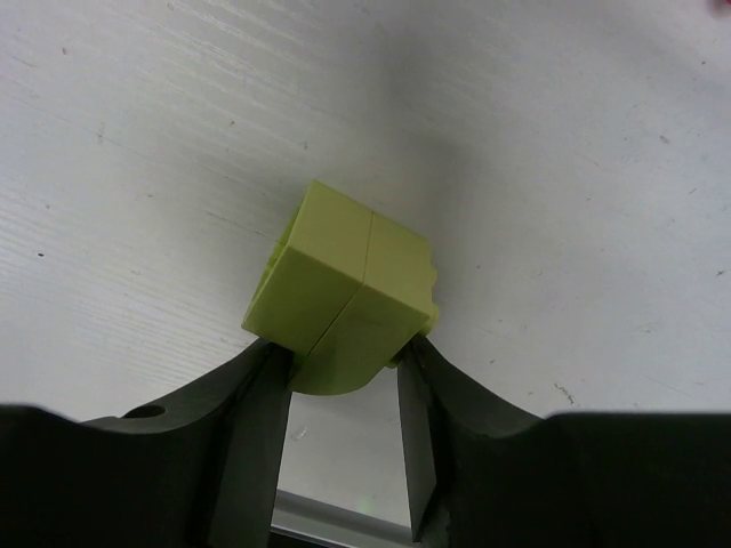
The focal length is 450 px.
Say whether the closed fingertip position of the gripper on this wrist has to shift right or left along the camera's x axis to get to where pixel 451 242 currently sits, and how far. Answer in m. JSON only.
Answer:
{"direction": "right", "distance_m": 0.031}

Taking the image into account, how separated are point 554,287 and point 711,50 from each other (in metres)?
0.069

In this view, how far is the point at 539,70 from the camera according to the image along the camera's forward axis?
100 mm

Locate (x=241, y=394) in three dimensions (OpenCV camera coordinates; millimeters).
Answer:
(-24, 22, 85)

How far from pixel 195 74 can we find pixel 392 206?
0.059 metres

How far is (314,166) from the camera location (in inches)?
4.70

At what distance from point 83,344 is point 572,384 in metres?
0.190

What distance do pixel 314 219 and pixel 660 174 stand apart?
8.9 cm

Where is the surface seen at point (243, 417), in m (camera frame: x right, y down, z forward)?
(-0.022, 0.025, 0.081)

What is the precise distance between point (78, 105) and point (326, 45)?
0.218 feet

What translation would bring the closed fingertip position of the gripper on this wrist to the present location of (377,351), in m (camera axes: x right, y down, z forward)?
(0.009, 0.002, -0.032)

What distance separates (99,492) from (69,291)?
0.140 m

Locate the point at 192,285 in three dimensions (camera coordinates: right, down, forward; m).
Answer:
(-0.058, 0.002, 0.151)

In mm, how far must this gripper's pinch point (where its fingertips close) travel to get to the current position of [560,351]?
76

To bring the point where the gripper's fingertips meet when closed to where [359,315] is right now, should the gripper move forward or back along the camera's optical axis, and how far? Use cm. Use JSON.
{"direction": "back", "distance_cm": 4.0}

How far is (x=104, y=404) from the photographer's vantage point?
0.665 feet

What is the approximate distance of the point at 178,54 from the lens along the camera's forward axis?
10.4cm

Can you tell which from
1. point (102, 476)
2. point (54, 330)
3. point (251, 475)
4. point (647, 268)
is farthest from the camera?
point (54, 330)

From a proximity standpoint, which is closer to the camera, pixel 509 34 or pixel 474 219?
pixel 509 34

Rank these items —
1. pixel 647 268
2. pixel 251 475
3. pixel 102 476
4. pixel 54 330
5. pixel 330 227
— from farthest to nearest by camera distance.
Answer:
pixel 54 330 → pixel 647 268 → pixel 330 227 → pixel 251 475 → pixel 102 476

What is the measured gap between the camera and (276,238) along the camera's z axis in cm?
13.5

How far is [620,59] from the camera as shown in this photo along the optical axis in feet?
0.319

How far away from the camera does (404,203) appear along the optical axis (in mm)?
124

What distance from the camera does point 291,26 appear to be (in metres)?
0.098

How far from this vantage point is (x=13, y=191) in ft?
0.432

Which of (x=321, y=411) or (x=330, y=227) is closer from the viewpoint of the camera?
(x=330, y=227)
